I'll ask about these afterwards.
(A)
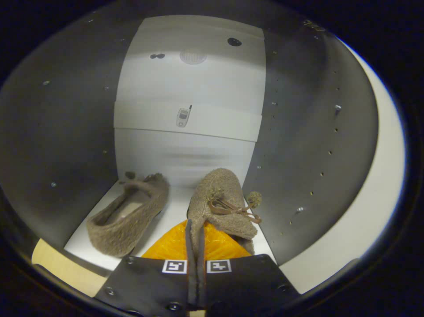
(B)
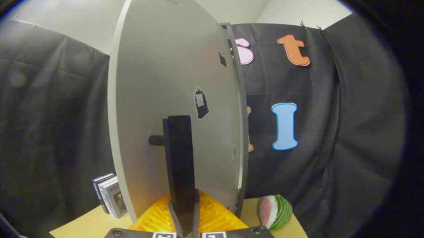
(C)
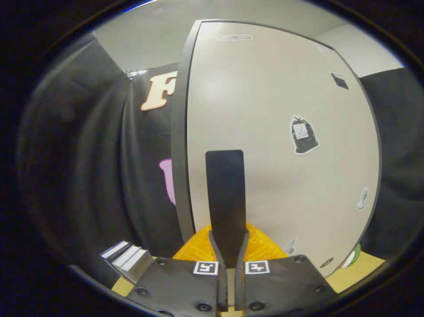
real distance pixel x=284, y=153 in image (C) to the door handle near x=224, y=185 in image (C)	3.3 inches
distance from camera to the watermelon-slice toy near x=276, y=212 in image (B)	19.1 inches
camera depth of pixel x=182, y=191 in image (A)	13.1 inches
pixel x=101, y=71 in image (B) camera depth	33.3 inches
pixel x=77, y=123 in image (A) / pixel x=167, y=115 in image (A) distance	7.6 inches
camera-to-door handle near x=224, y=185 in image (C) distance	4.3 inches
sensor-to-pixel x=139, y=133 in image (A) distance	11.8 inches
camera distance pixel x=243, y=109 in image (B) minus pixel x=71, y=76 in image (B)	-7.1 inches
